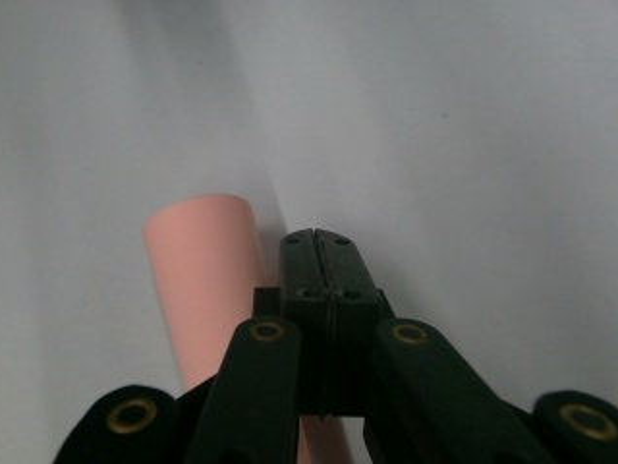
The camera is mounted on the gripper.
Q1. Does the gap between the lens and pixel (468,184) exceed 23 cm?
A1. Nope

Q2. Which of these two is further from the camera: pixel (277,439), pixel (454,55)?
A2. Pixel (454,55)

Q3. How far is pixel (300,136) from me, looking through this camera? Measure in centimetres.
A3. 13.3 cm

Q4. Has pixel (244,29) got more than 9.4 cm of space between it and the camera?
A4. Yep

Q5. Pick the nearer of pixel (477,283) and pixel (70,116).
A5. Pixel (477,283)

